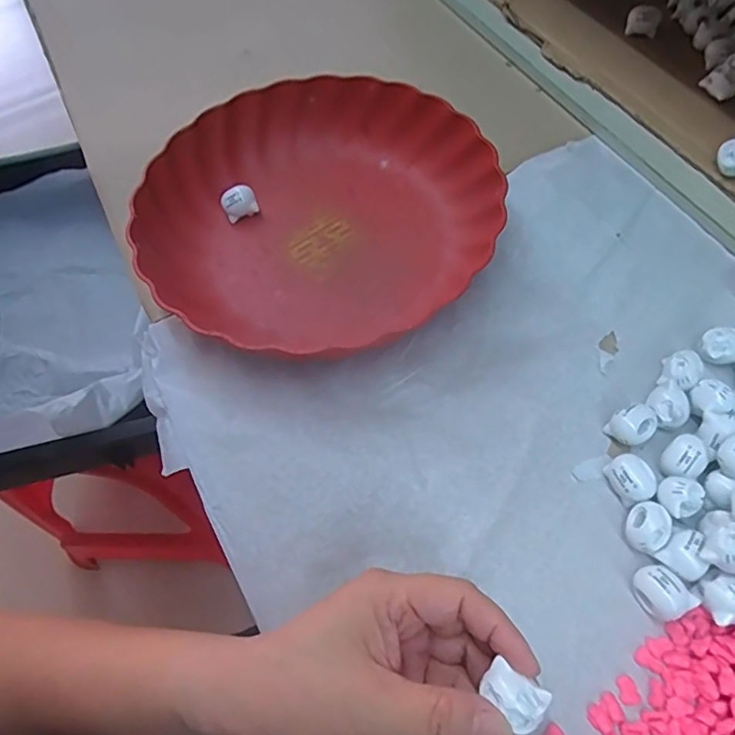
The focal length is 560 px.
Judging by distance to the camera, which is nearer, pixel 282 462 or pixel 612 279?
pixel 282 462

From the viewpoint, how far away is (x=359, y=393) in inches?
13.74

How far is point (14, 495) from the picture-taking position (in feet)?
3.177

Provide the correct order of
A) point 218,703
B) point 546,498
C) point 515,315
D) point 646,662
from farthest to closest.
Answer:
point 515,315
point 546,498
point 646,662
point 218,703

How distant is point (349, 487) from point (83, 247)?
65.4cm

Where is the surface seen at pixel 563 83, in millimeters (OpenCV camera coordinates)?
(165, -239, 473)

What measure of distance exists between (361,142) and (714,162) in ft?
0.860

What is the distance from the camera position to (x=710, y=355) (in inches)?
13.16

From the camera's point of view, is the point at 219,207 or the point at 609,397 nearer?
the point at 609,397

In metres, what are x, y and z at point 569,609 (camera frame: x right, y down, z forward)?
(0.103, 0.123, 0.285)

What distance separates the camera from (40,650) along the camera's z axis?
267 millimetres

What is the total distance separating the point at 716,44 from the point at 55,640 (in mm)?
616

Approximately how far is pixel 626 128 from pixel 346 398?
0.310 m

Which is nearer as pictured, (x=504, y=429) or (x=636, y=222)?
(x=504, y=429)

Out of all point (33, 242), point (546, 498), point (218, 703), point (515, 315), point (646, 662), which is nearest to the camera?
point (218, 703)

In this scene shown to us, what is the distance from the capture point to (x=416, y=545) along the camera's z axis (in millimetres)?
301

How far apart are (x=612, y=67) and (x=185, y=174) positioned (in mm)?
363

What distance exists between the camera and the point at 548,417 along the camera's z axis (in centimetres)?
32.8

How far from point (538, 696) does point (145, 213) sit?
0.364 metres

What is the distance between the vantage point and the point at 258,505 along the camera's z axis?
0.311 meters

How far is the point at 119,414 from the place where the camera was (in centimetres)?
56.1

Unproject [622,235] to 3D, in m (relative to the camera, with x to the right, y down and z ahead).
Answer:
(0.179, -0.093, 0.395)

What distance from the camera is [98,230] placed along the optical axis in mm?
782
